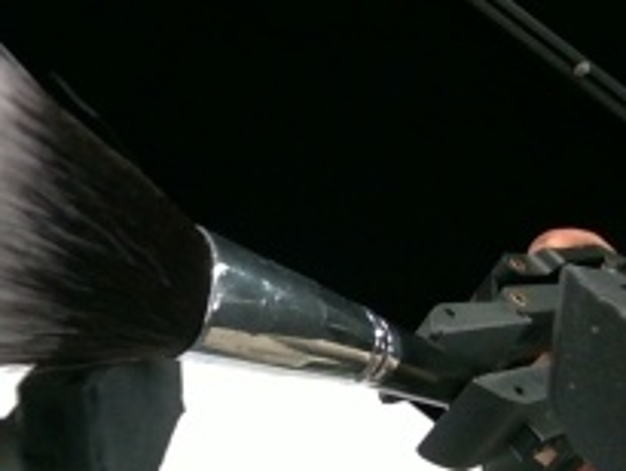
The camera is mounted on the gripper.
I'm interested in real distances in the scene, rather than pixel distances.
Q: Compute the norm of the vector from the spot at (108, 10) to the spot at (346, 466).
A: approximately 0.922 metres
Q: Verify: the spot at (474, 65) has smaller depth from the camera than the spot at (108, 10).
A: yes
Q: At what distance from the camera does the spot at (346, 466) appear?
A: approximately 0.387 metres
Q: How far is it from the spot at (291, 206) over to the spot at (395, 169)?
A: approximately 0.169 metres
